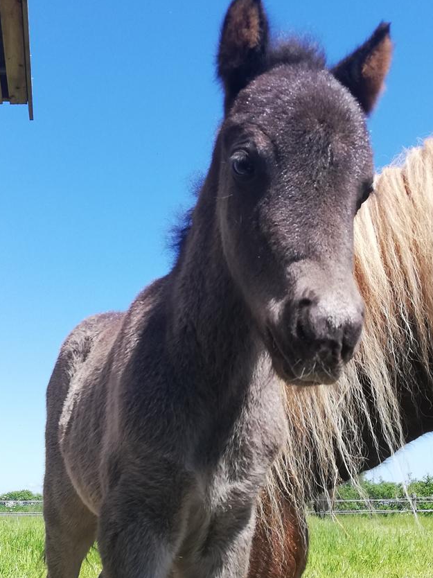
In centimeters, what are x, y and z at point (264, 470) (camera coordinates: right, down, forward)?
(15, 55, 231)

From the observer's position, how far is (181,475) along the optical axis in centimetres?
209

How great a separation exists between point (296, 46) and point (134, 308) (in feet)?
3.76

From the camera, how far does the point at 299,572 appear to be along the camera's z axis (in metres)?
3.04

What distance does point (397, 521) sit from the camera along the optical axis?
16.9 m

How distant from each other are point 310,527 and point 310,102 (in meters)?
2.05

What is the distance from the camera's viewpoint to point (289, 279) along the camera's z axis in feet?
5.70

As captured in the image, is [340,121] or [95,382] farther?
[95,382]

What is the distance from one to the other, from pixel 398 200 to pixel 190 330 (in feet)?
4.03

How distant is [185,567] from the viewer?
228cm

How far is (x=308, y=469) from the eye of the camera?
294 cm

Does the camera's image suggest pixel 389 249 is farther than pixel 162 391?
Yes

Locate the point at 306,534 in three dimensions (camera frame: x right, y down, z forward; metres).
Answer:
(0.36, 0.99, 3.07)

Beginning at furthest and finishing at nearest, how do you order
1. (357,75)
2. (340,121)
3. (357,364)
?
(357,364)
(357,75)
(340,121)

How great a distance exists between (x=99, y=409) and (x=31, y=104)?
4588 millimetres

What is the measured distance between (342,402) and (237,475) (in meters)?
0.81

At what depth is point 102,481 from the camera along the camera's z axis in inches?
93.8

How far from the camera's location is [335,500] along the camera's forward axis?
10.2 feet

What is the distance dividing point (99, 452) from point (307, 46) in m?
1.57

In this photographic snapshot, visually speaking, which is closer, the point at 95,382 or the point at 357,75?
the point at 357,75

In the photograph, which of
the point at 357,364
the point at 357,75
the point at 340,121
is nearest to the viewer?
the point at 340,121

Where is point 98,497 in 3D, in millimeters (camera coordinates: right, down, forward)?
(-421, 740, 2700)

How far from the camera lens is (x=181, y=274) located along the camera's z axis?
248cm
